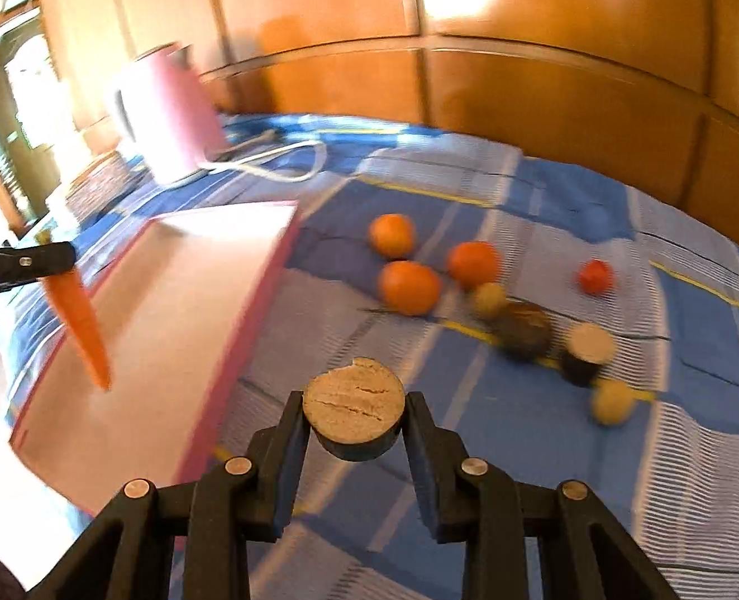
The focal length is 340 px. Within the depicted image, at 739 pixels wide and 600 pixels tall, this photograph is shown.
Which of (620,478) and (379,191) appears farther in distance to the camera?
(379,191)

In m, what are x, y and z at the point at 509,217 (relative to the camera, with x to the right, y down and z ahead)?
(0.137, -0.080, 0.310)

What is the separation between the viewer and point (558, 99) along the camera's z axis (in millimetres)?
330

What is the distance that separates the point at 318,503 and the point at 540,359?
0.16 meters

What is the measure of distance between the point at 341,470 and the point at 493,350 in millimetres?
123

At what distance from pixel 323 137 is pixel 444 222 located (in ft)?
1.05

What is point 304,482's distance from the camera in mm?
160

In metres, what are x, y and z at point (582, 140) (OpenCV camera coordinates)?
(0.278, -0.208, 0.348)

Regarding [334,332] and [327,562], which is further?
[334,332]

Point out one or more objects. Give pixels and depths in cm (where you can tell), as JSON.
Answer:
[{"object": "blue checked cloth", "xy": [530, 478]}, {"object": "tray", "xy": [273, 266], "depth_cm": 26.3}]

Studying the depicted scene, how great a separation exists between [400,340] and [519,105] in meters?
0.36

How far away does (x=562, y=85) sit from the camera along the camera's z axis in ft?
1.03

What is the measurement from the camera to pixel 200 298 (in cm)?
26.9

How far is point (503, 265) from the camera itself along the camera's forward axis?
27.0 centimetres

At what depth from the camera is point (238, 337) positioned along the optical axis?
20.6 centimetres

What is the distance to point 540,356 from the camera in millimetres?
199

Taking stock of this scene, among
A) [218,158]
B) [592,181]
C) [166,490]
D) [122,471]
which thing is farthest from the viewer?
[218,158]

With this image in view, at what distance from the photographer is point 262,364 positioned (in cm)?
21.9
